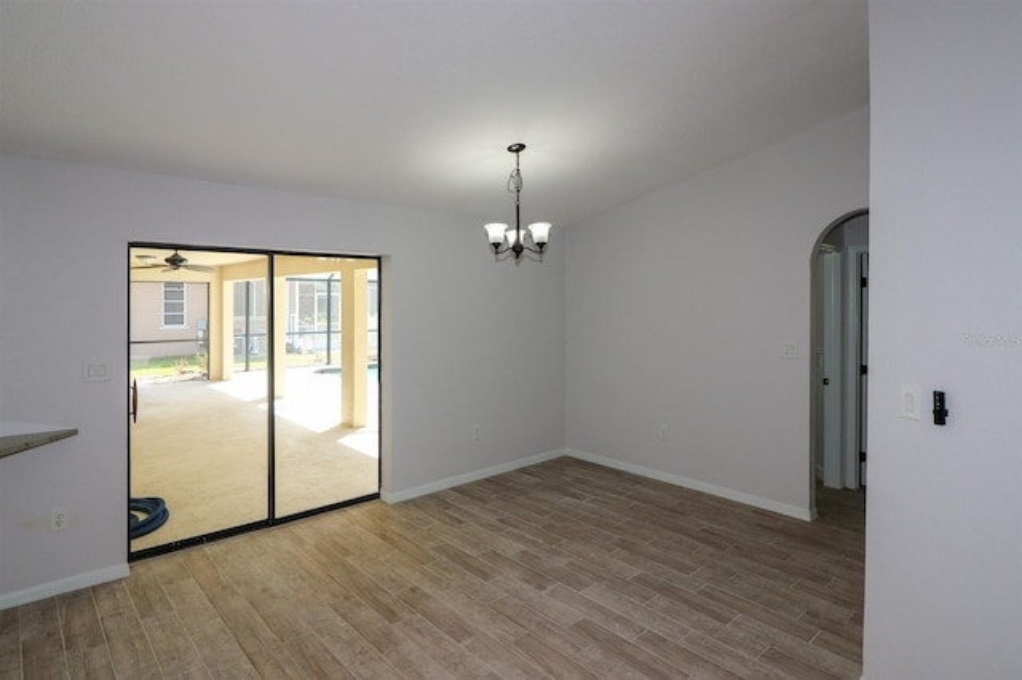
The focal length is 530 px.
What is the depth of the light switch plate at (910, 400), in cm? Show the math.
Endpoints: (910, 386), (910, 419)
Real span ≈ 13.0 cm
Span in pixels = 419 - 386 = 33 px
Distance = focal length · real span / span in pixels = 530 · 13.0 / 33 = 208.8 cm
